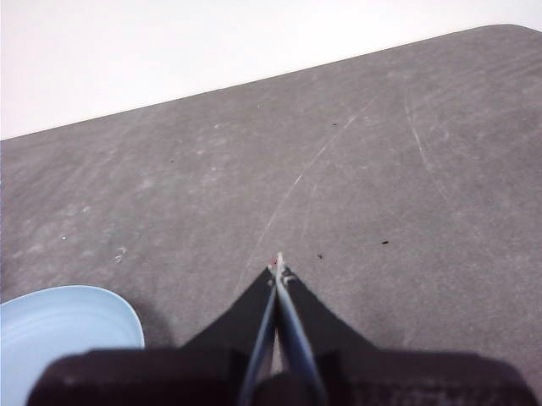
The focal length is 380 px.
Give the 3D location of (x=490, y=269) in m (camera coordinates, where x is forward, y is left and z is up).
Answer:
(0.262, -0.145, -0.046)

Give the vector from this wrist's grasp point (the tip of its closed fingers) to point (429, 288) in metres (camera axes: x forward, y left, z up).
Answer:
(0.126, -0.103, -0.033)

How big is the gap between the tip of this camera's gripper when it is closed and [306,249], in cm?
18.6

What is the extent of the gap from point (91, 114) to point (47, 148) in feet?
0.445

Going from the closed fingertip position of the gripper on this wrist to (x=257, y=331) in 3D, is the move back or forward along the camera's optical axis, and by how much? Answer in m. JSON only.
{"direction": "back", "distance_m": 0.048}

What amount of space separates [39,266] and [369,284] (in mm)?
319

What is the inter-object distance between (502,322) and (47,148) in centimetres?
71.4

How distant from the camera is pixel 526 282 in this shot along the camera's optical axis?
0.248 metres

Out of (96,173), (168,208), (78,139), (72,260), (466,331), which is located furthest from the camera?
(78,139)

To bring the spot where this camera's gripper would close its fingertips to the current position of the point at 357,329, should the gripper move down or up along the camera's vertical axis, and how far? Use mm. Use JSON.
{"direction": "down", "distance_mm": 56}

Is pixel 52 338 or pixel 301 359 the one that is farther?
pixel 52 338

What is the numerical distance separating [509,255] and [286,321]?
0.754 feet

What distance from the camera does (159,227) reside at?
390 mm

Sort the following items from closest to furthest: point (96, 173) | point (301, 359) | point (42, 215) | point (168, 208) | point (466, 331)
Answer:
point (301, 359) → point (466, 331) → point (168, 208) → point (42, 215) → point (96, 173)

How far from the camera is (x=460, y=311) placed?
0.241 metres

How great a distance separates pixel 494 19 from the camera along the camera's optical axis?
28.26 inches

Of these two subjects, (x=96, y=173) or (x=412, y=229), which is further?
(x=96, y=173)

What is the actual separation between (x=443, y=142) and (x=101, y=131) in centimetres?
57.1

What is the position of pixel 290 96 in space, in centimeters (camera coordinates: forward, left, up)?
(62.6, -2.1, 17.3)

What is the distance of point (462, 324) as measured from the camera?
0.766 feet

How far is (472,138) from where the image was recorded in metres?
0.401

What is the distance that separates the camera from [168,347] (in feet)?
0.880

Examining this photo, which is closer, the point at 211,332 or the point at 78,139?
the point at 211,332

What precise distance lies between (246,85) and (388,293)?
0.565 metres

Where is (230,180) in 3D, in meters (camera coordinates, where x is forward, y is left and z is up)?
(0.439, 0.054, 0.025)

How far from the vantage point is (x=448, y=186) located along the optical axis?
0.344 metres

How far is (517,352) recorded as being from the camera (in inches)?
8.39
